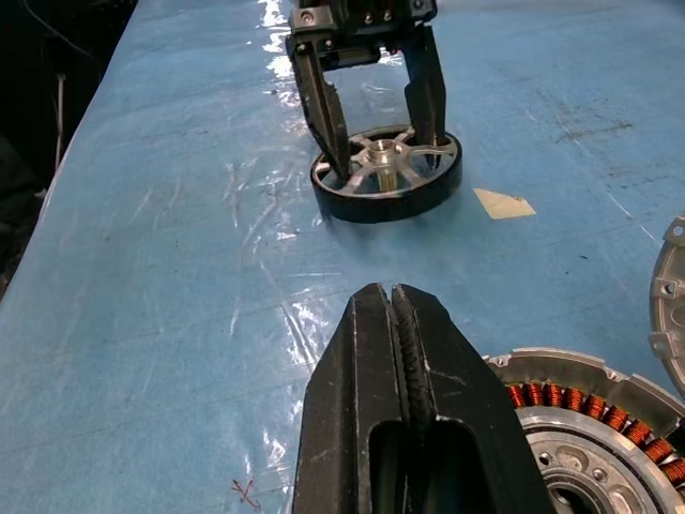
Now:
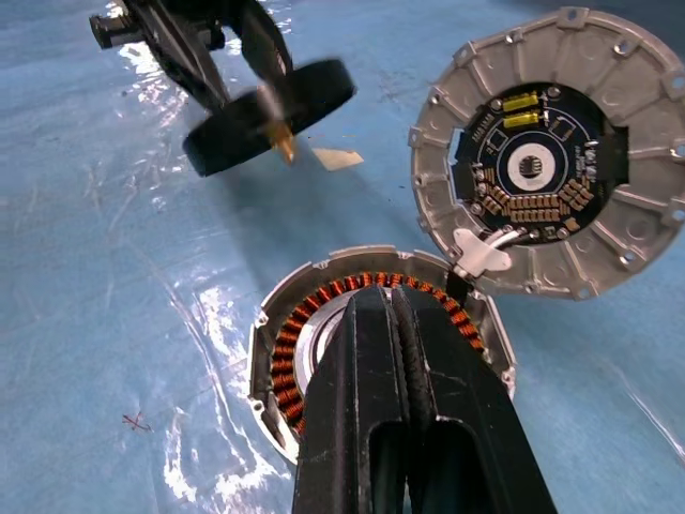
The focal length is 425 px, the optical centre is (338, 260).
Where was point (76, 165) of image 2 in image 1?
[219, 164]
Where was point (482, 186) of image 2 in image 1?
out of view
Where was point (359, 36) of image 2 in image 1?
[534, 57]
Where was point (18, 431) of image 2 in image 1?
[128, 460]
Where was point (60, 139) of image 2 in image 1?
[207, 133]
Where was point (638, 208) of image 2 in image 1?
out of view
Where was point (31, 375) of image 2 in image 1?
[147, 396]
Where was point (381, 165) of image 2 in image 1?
[559, 224]
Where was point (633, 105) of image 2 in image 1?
out of view
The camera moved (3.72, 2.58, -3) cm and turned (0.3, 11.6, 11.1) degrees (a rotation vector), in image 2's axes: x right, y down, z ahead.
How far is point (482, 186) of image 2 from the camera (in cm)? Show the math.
Same point in image 1: out of view, so can't triangulate
Depth by eye ≈ 15.7 cm
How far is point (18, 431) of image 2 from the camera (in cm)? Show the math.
Same point in image 1: (128, 460)
Lens distortion: small
With the camera's turn undone = (128, 460) rotated by (-0.3, -11.6, -11.1) degrees = (58, 538)
Disparity in y = 538 - 431 = 107 px
Pixels from centre = 538 - 260 = 278 px
Depth = (focal length * move down - pixels from centre * move ahead) / disparity = (425 * 2.58 - 278 * (-3)) / 107 = (1096.5 - (-834)) / 107 = 1930.5 / 107 = 18.0 cm
